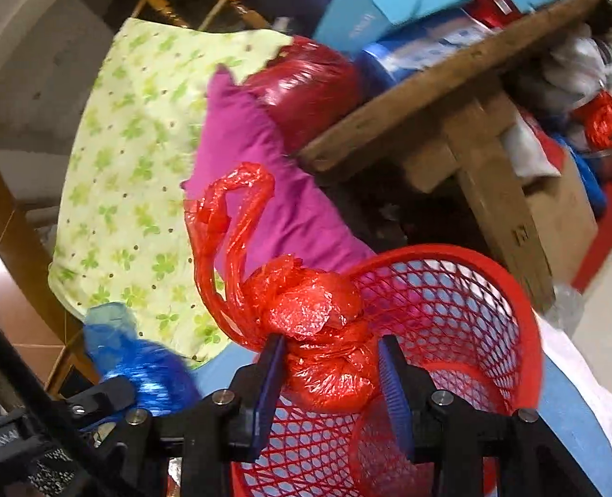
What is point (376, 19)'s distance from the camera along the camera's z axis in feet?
1.066

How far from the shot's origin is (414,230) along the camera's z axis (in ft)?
3.121

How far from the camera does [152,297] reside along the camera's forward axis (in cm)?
106.6

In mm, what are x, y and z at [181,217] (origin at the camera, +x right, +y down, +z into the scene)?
(-479, -123, 1068)

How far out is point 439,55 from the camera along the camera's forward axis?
13.30 inches

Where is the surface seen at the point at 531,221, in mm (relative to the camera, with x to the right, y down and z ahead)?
(407, -55, 424)

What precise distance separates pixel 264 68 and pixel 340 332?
17.39 inches

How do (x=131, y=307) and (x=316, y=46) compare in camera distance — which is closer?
(x=316, y=46)

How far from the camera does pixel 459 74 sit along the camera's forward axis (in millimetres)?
324

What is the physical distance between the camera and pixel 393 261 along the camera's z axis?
0.809 feet

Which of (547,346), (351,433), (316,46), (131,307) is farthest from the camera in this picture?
(131,307)

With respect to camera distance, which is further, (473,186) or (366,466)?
(473,186)

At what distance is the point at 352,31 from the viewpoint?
0.389 metres

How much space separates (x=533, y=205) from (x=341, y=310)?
23.87 inches

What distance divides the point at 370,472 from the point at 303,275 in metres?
0.223

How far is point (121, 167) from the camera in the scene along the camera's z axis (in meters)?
1.023

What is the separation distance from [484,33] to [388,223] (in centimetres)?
78.1
